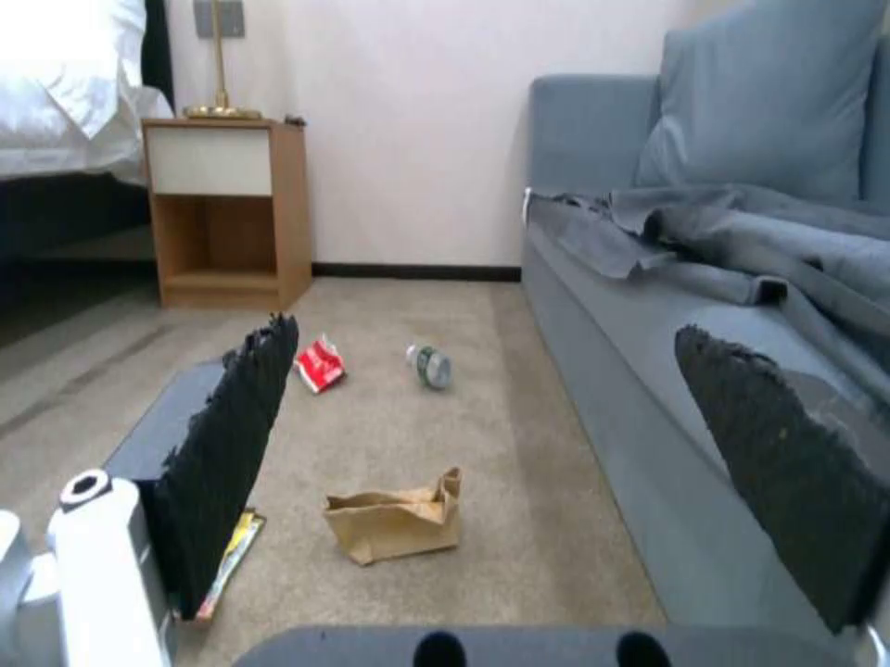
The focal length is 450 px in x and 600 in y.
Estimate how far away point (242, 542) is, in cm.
60.4
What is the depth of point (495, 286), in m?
1.761
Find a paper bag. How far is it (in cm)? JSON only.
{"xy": [398, 519], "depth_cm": 59.5}
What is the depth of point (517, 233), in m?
1.777
